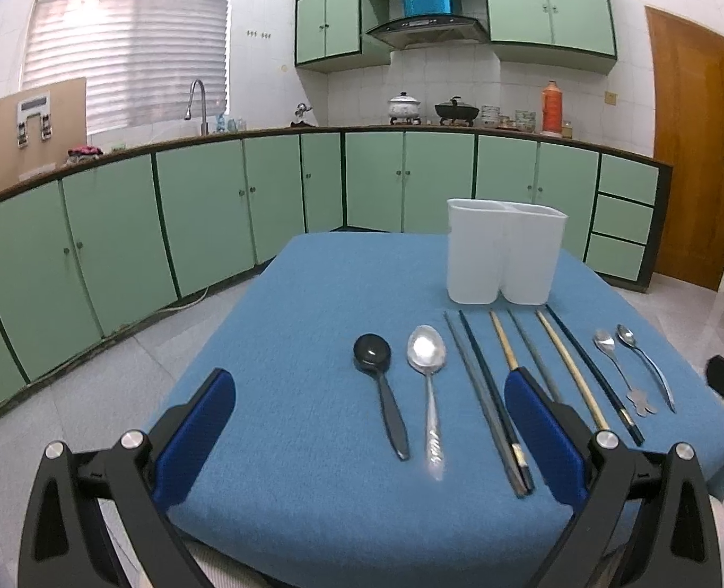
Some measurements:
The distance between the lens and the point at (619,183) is 127.7 cm.
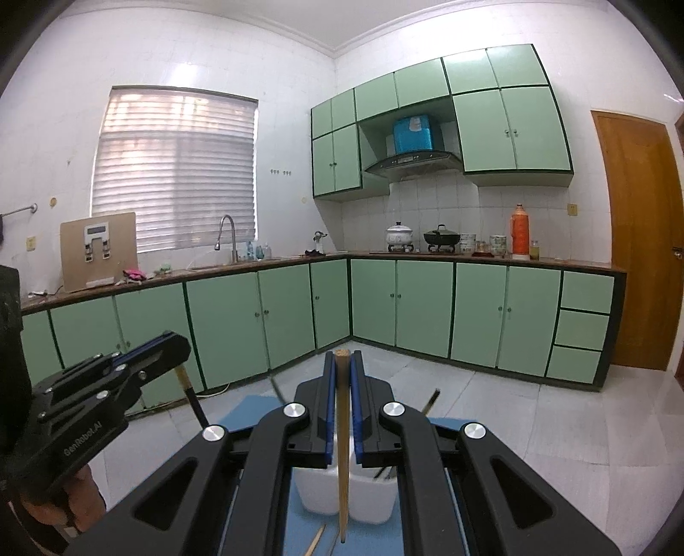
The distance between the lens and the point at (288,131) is 224.9 cm.
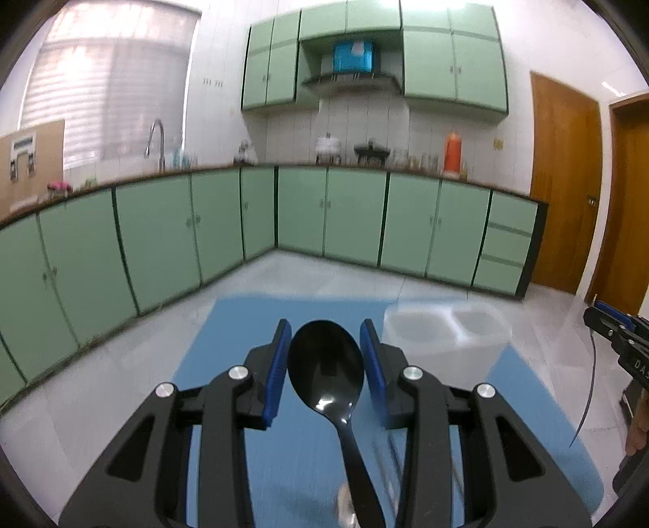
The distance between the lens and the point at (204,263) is 146.4 cm.
